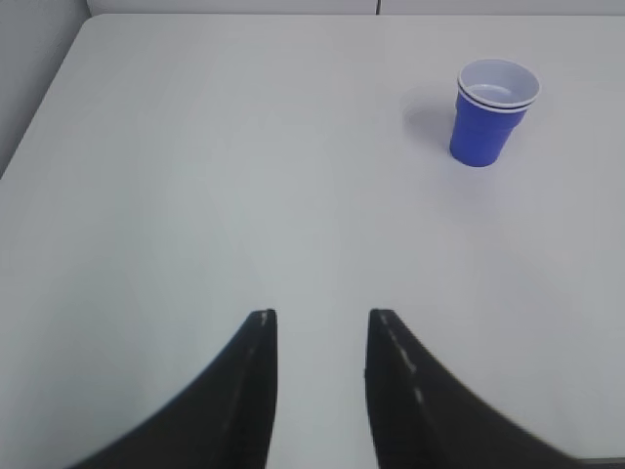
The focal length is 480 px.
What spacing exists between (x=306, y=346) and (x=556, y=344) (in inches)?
7.67

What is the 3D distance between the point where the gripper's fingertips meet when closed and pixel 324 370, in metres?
0.254

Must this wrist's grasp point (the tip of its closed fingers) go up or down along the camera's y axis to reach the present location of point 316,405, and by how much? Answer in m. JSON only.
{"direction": "down", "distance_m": 0.102}

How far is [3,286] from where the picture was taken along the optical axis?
40.0cm

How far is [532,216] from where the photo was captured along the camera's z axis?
18.06 inches

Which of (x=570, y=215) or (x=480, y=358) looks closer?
(x=480, y=358)

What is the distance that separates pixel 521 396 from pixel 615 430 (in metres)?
0.065

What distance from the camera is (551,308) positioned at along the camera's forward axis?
39.8 cm

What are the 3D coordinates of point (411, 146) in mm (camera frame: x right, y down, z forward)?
(107, -78, 517)

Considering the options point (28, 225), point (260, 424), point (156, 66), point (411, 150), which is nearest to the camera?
point (260, 424)

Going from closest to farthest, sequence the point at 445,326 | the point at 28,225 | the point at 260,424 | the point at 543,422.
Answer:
the point at 260,424
the point at 543,422
the point at 445,326
the point at 28,225

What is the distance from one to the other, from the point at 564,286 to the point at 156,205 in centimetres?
37.1

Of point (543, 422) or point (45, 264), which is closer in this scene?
point (543, 422)

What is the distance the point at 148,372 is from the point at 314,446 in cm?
13.2

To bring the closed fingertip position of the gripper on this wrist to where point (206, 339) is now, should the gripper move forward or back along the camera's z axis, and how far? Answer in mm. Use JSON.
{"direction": "forward", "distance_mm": 253}

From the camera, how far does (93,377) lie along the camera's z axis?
0.354 metres

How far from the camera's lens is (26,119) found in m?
0.550

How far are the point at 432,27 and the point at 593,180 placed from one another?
30.7 cm

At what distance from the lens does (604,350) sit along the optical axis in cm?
37.6

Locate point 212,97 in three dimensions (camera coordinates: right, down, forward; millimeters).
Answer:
(-117, -141, 561)

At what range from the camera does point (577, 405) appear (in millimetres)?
349

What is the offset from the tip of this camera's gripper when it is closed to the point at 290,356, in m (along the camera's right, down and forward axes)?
(-0.019, 0.073, 0.246)

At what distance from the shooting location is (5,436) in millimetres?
328

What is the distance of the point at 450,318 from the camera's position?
1.279 ft

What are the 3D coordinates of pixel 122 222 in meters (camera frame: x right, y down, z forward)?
(-0.175, 0.004, 0.444)

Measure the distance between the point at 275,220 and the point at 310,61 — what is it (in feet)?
0.850

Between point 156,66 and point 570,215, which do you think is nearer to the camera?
point 570,215
